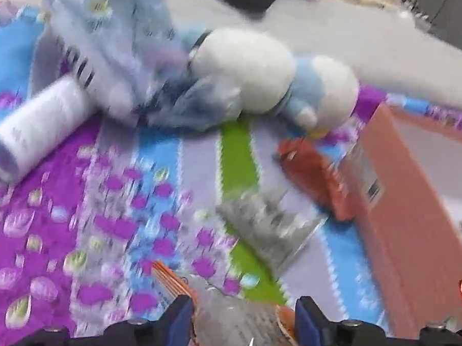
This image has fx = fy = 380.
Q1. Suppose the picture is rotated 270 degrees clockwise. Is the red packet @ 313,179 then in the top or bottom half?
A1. Top.

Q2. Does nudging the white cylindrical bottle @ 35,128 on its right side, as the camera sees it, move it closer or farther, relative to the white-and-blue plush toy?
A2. Farther.

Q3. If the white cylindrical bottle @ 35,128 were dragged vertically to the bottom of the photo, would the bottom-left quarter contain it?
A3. Yes.

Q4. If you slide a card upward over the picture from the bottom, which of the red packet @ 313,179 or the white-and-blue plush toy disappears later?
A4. The white-and-blue plush toy.

